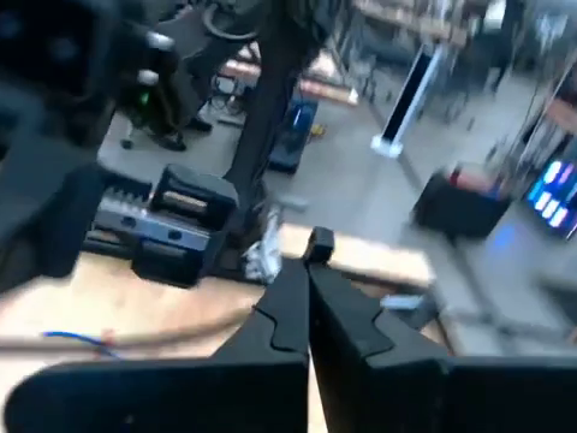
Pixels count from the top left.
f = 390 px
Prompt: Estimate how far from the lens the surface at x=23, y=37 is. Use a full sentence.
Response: The camera sees the surface at x=23, y=37 at a depth of 13.5 centimeters.

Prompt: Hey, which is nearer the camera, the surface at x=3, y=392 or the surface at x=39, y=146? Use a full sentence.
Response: Between the surface at x=3, y=392 and the surface at x=39, y=146, the one that comes first in depth is the surface at x=39, y=146.

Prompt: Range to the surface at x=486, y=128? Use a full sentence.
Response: The surface at x=486, y=128 appears at a camera distance of 455.7 centimeters.

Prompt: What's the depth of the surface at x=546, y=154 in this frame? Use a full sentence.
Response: The camera sees the surface at x=546, y=154 at a depth of 356.0 centimeters.

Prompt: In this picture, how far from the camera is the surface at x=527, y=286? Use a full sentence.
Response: The surface at x=527, y=286 has a depth from the camera of 239.0 centimeters.

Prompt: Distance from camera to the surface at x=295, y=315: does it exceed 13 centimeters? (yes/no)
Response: No.

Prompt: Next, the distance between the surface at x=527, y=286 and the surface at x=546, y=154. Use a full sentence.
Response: The surface at x=527, y=286 and the surface at x=546, y=154 sit about 176.0 centimeters from each other.

